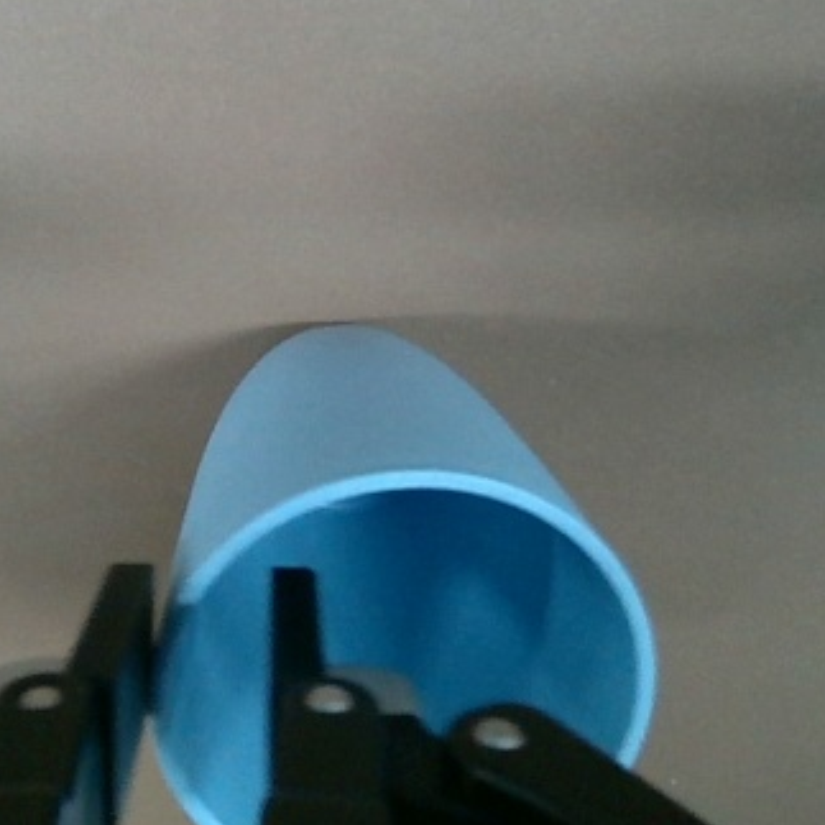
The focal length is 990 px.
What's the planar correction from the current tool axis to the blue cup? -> Right 2.3cm, then up 3.8cm.
